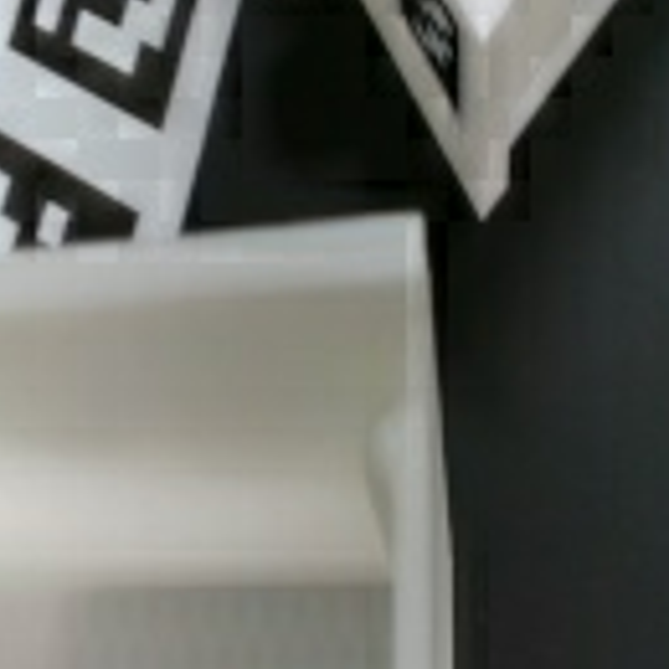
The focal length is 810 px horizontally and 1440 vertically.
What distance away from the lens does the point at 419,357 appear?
0.087 meters

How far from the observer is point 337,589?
0.176 metres

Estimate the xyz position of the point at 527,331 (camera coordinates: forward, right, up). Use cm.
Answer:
(18.1, 4.3, 0.0)

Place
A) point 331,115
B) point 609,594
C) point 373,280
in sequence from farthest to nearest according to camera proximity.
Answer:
point 331,115
point 609,594
point 373,280

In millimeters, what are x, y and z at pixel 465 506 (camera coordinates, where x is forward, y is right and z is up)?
(176, 29, -21)

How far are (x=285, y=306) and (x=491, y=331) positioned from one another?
0.342 ft

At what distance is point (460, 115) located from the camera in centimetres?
17.6

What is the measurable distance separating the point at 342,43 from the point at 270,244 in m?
0.126

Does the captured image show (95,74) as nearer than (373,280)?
No

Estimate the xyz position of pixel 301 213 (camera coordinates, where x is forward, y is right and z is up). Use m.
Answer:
(0.197, -0.008, 0.016)

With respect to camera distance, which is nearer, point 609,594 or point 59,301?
point 59,301

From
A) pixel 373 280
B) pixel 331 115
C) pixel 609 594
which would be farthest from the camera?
pixel 331 115

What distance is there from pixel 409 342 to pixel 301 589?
96 millimetres

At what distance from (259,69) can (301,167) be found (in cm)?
1.9

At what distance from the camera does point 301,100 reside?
7.99 inches

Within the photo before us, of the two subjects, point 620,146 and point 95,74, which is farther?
point 95,74

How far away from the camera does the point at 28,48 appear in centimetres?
22.1

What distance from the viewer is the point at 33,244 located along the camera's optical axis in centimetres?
20.8

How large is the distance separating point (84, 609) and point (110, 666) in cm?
1.0

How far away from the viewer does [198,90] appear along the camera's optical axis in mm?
209

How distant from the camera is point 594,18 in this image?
189mm

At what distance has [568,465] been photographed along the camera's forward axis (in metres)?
0.174

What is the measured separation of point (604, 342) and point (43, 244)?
137 millimetres
